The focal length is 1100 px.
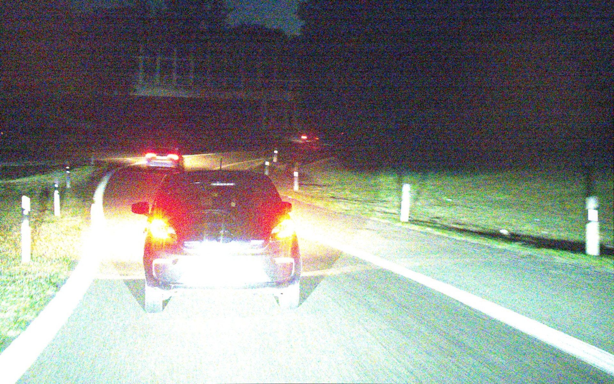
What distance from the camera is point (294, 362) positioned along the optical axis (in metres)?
8.56

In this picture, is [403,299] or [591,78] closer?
[403,299]

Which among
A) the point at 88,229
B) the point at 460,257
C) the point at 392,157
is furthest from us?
the point at 392,157

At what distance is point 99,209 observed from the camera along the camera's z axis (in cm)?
3185

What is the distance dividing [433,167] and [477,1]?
8000mm

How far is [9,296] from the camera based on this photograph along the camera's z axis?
12.5m

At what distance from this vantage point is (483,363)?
848cm

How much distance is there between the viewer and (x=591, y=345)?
9306mm

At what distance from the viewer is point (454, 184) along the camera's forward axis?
4594 cm

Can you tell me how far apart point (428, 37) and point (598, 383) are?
143 feet

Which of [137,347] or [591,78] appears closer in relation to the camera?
[137,347]

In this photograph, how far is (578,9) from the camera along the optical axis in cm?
4722

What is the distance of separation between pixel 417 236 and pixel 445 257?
17.4 feet

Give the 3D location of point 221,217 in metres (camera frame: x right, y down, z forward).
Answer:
(-0.77, 0.27, 10.17)

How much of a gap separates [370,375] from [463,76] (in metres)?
49.7

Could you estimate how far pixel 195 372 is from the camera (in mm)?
8194

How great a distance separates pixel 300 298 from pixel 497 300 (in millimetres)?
3120

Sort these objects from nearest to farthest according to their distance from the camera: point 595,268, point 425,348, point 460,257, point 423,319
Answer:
1. point 425,348
2. point 423,319
3. point 595,268
4. point 460,257

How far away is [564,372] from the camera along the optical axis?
810 centimetres

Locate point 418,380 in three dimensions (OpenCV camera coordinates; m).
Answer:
(0.81, 1.37, 7.88)

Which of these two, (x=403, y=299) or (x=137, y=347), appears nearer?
(x=137, y=347)

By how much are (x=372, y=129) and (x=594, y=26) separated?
426 inches

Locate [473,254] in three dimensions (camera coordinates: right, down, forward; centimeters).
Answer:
(293, 114, 1902)
